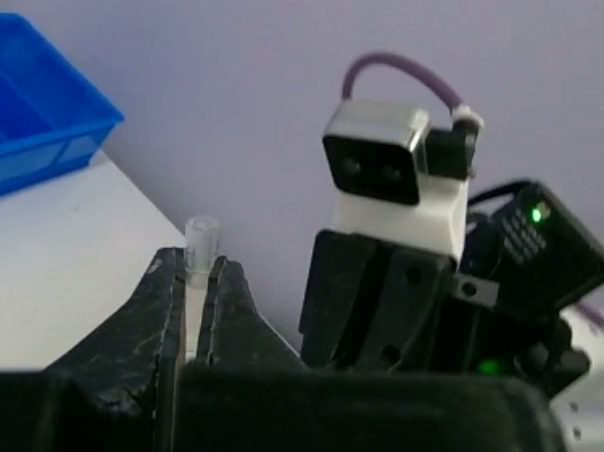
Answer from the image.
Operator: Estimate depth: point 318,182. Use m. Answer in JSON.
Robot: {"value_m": 0.790}
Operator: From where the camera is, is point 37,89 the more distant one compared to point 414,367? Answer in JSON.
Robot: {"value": true}
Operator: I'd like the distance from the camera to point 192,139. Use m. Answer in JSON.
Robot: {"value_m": 0.823}
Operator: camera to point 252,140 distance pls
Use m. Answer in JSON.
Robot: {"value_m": 0.799}
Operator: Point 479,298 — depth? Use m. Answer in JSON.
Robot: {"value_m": 0.274}
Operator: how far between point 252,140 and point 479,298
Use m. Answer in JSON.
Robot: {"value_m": 0.560}
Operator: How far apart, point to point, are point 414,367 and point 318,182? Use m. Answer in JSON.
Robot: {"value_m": 0.540}
